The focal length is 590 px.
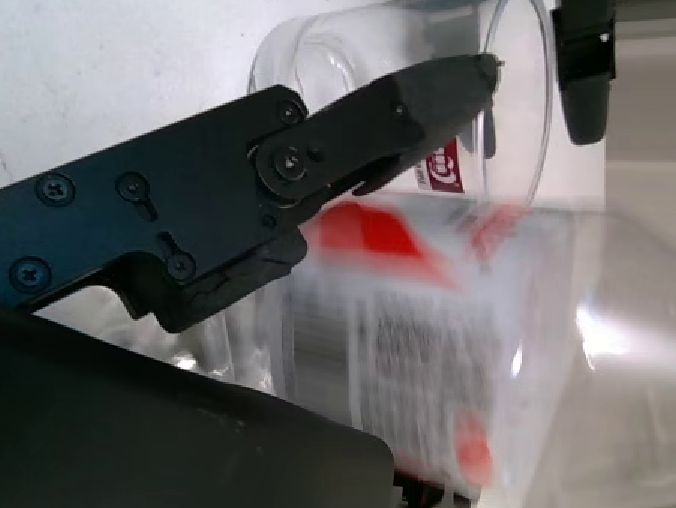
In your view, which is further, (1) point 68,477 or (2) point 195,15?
(2) point 195,15

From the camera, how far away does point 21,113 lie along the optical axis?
134 mm

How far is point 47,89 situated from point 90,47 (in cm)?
1.6

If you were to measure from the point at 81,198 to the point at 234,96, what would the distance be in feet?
0.424

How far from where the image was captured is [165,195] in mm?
75

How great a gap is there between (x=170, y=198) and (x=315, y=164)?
22mm

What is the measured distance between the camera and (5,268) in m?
0.064

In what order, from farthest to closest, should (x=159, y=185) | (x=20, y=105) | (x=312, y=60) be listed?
(x=312, y=60)
(x=20, y=105)
(x=159, y=185)

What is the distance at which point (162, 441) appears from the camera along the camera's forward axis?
2.36 inches

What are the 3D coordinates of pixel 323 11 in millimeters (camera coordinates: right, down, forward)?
(-5, -90, 226)

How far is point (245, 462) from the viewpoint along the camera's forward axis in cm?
6.7

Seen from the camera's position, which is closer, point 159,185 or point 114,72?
point 159,185

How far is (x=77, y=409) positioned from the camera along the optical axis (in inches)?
2.14

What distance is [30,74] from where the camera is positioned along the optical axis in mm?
136

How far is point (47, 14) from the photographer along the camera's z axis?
138 millimetres

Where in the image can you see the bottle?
(462, 352)

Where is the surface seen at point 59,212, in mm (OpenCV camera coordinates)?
(-32, -5, 68)

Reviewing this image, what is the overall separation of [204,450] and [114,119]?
0.115 m
